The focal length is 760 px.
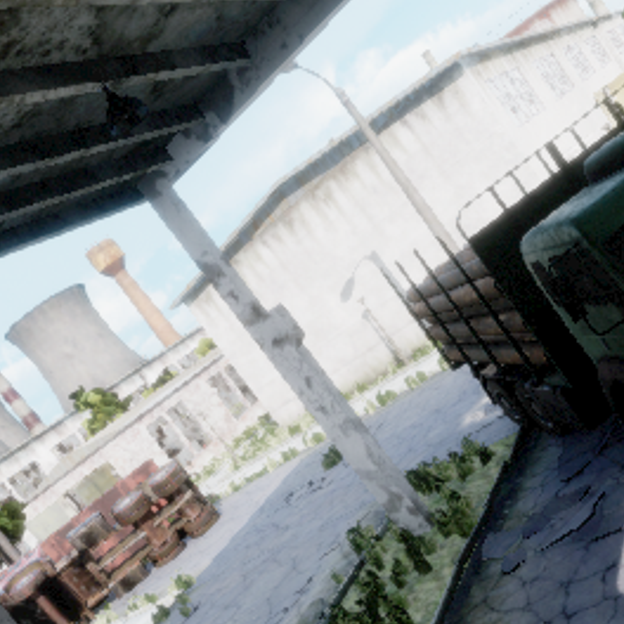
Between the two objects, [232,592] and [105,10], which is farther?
[232,592]

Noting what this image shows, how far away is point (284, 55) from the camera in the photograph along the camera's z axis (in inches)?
451

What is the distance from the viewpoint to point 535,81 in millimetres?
33250

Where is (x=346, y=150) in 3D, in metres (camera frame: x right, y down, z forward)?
(1.38, -5.99, 29.48)

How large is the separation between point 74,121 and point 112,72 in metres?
1.14

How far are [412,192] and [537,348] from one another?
1305 centimetres

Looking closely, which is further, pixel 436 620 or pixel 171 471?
pixel 171 471

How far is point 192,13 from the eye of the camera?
9.82m

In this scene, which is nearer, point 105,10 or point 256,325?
point 105,10

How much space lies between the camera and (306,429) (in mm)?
32642

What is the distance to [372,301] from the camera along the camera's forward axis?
102 feet

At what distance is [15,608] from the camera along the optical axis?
2605 cm

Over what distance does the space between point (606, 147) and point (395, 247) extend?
837 inches

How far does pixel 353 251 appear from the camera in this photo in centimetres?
3083

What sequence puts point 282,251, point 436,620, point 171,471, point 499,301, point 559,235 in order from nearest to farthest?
point 559,235 < point 436,620 < point 499,301 < point 171,471 < point 282,251

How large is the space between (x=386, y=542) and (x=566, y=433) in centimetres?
404

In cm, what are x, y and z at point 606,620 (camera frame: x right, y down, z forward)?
(318, 333, 773)

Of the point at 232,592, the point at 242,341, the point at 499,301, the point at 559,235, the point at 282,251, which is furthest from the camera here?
the point at 242,341

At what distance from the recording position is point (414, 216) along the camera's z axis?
2914cm

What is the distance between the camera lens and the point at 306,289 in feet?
106

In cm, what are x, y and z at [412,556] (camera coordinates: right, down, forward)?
(174, 422, 1251)

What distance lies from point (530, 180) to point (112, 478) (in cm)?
2946

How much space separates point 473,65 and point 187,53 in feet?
64.0
